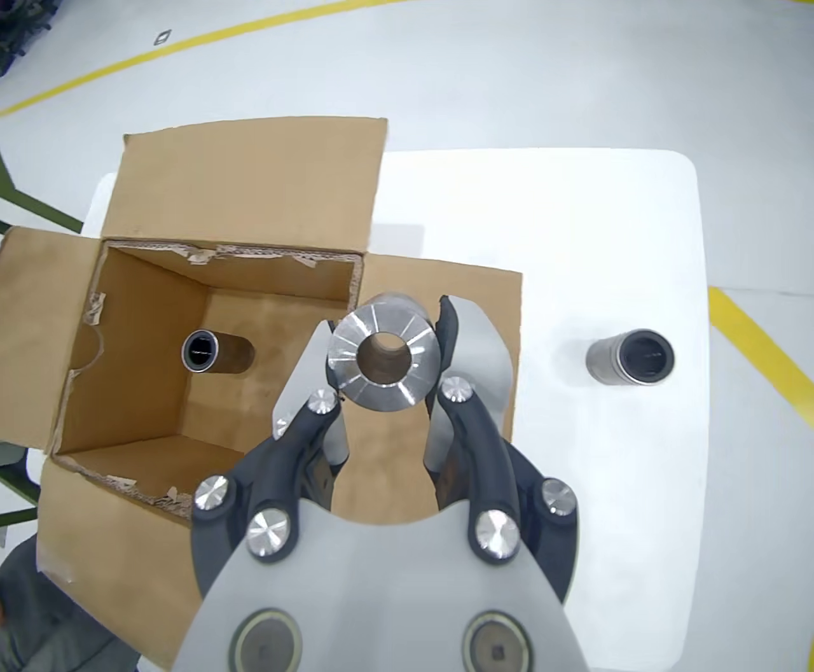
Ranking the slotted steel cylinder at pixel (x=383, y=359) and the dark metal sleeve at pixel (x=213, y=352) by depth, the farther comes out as the dark metal sleeve.
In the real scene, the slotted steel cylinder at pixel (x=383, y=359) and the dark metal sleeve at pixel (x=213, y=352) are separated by 32.0 centimetres, point to point.
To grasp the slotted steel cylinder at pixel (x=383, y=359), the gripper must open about 3.4 centimetres.
